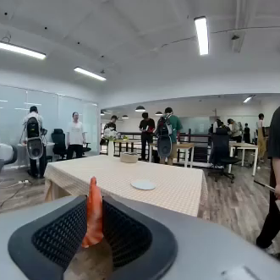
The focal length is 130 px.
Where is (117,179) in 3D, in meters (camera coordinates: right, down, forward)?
(-0.143, 0.268, 0.838)

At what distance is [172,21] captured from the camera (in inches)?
98.66

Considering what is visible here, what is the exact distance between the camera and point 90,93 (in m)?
4.82

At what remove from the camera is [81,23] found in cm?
212.3

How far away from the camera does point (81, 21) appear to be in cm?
207.7

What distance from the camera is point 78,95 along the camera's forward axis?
13.912 ft

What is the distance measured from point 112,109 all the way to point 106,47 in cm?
278.9

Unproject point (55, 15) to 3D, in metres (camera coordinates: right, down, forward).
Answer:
(-1.594, -2.773, 1.641)

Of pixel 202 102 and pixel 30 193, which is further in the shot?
pixel 202 102

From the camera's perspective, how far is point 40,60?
2.73 meters

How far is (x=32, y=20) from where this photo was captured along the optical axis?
58.20 inches

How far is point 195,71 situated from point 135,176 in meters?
4.06

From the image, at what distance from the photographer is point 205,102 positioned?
6227 mm

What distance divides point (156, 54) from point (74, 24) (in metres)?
2.75

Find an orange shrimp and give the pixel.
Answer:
[93,212]

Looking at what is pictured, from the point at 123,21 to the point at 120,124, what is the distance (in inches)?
188.06

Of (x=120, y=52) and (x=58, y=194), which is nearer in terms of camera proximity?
(x=58, y=194)

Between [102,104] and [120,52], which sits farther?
[102,104]
